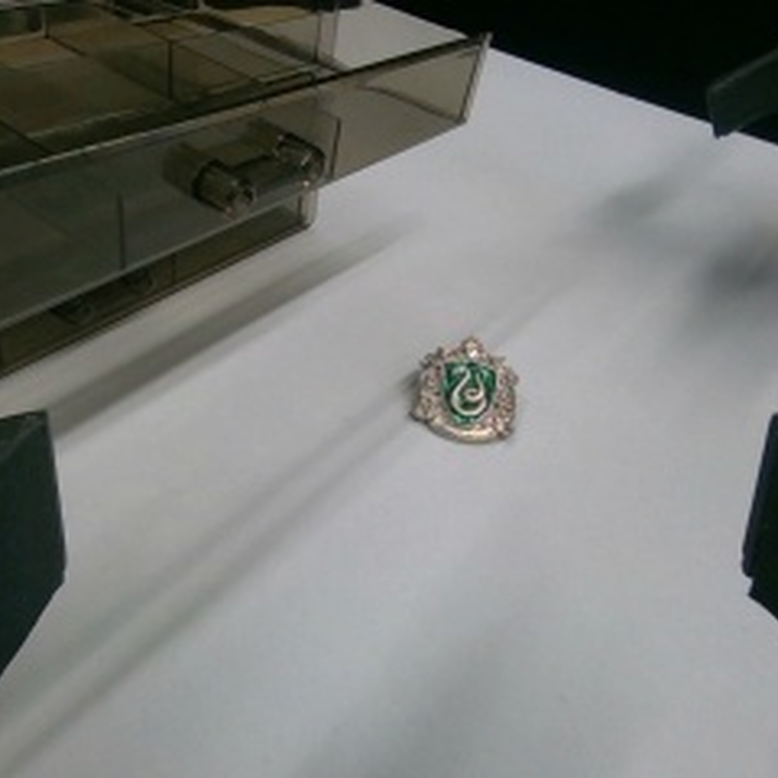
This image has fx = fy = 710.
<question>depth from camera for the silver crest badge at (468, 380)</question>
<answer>237 millimetres</answer>
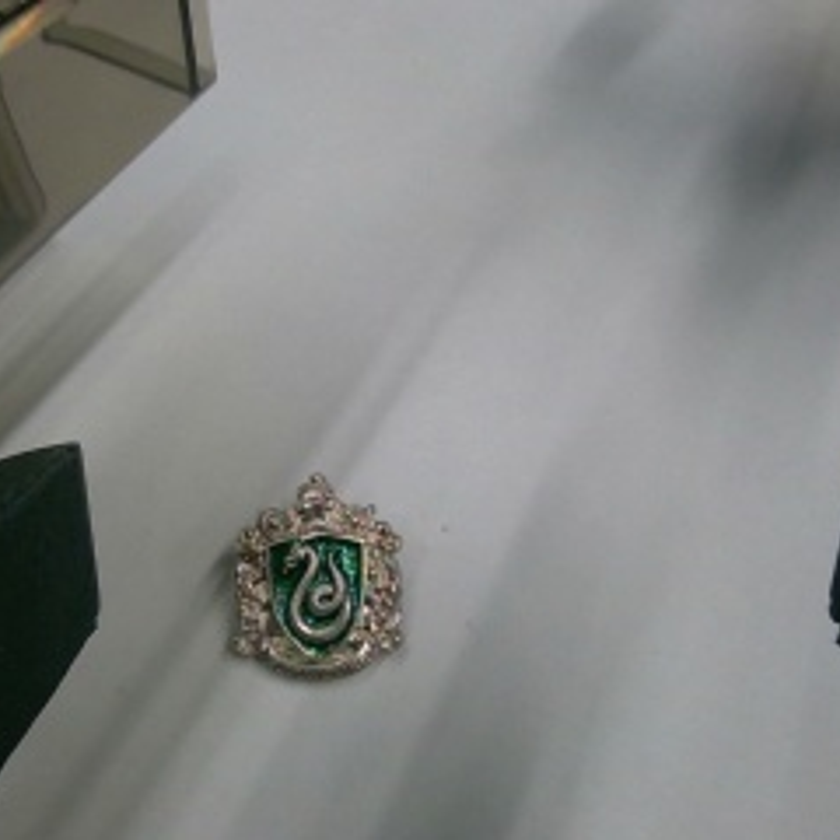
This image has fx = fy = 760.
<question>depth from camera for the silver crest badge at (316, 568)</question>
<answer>151 millimetres</answer>
